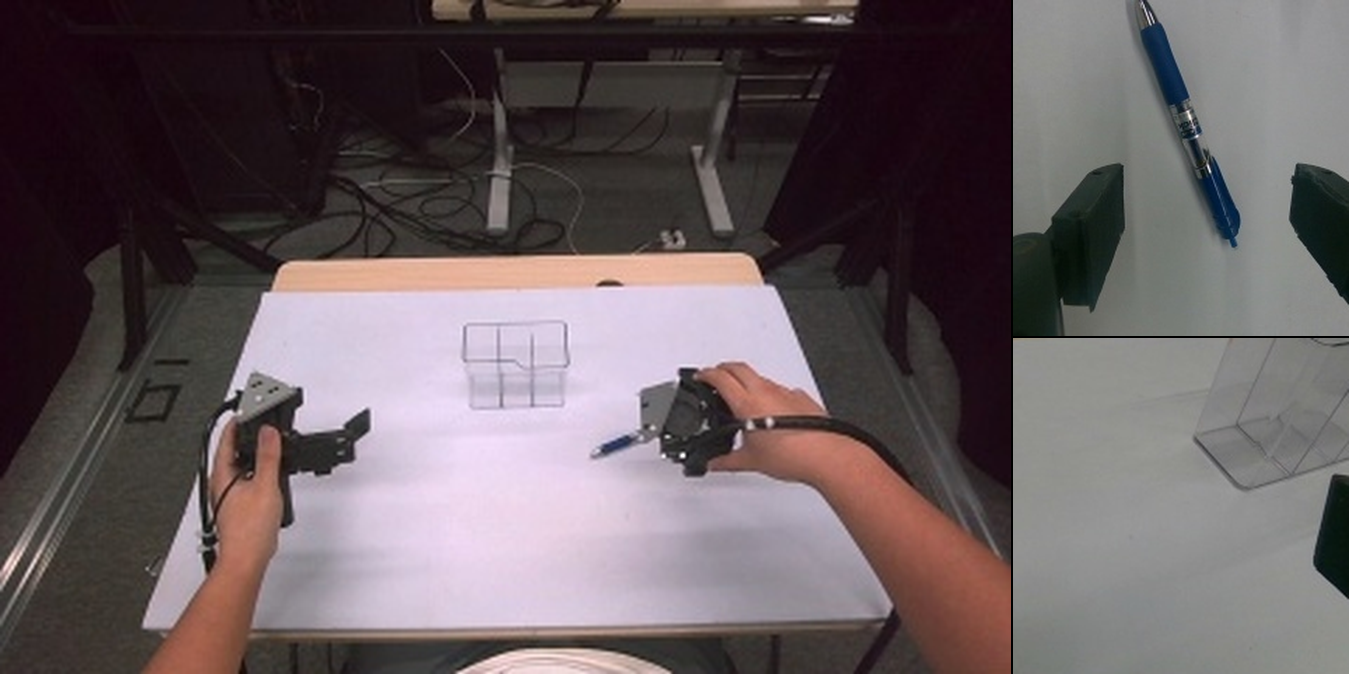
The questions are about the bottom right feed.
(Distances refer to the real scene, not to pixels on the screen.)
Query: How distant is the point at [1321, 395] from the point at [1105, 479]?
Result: 12.9 centimetres or so.
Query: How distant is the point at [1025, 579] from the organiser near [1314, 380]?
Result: 17.7 centimetres or so.
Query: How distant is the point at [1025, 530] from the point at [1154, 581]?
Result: 7.5 centimetres or so.
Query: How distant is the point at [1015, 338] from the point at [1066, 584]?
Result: 28.0 centimetres or so.
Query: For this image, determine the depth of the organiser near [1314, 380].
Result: It's roughly 22.1 centimetres from the lens.
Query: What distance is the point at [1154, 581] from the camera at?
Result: I'd estimate 21.6 centimetres.
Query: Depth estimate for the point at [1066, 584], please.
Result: I'd say 19.9 centimetres.
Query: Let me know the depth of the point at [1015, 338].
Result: Estimated at 36.4 centimetres.
